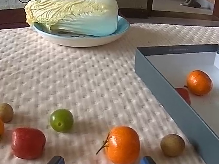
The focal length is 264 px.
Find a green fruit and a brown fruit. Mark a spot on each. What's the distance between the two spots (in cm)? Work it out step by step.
Green fruit: pixel (60, 120), depth ≈ 28.9 cm
Brown fruit: pixel (172, 145), depth ≈ 26.6 cm
Difference across the image ≈ 12.1 cm
Depth difference = 28.9 - 26.6 = 2.3 cm
Total distance = √(difference across the image² + depth difference²) = √(12.1² + 2.3²) = 12.3 cm
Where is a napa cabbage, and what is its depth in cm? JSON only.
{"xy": [76, 19], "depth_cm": 50.3}
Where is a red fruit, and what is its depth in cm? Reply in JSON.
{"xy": [28, 142], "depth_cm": 24.9}
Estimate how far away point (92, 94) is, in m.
0.370
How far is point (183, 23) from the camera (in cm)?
239.1
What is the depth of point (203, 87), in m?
0.358
